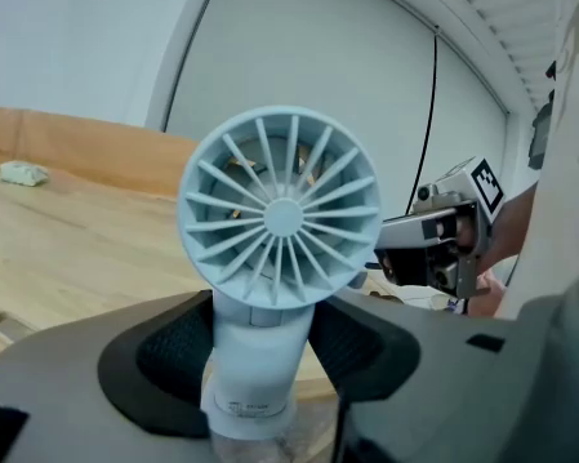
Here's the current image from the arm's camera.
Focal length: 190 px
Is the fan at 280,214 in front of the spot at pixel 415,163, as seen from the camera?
Yes.
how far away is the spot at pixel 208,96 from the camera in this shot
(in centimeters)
83.4 cm.
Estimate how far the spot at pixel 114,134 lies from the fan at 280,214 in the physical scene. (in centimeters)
95.8 cm.
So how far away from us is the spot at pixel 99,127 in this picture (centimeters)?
51.7 cm.
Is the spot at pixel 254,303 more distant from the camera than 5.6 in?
No.
